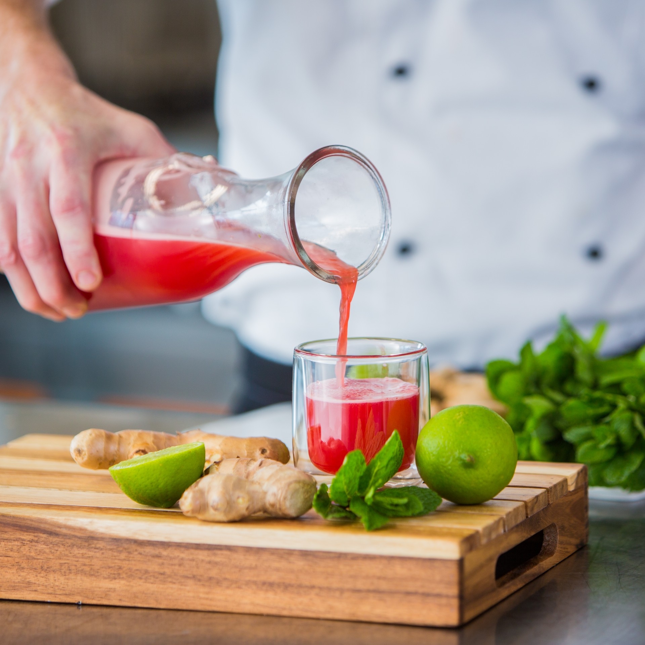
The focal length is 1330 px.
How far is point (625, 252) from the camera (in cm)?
115.3
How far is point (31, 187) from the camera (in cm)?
83.4
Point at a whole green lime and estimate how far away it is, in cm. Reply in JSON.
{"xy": [466, 454], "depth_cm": 71.7}
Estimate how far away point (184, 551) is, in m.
0.704
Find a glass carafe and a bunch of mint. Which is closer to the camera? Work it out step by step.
Glass carafe: pixel (231, 223), depth ~ 80.1 cm
Bunch of mint: pixel (368, 493), depth ~ 70.7 cm
Comparison: 70.7 < 80.1
Closer: bunch of mint
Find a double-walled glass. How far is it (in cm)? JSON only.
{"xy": [357, 401], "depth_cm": 75.9}
